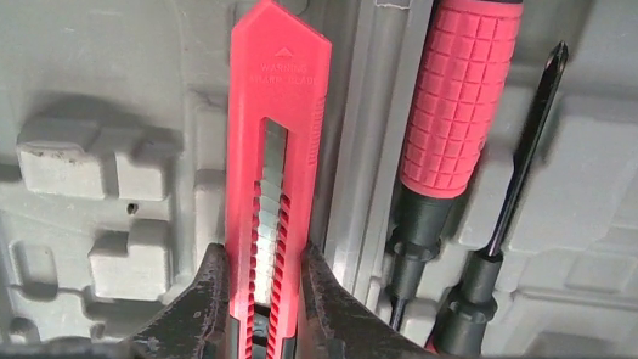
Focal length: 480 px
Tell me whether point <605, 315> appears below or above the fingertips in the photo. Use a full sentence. In the photo, point <605, 315> is below the fingertips.
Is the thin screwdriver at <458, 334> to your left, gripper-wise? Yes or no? No.
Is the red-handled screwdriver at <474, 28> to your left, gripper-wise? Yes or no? No.
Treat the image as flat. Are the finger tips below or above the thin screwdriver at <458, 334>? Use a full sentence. In the image, the finger tips are above the thin screwdriver at <458, 334>.
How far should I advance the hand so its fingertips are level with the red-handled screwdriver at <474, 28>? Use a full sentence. For the fingertips to be even with the red-handled screwdriver at <474, 28>, the arm must advance 1.8 centimetres.
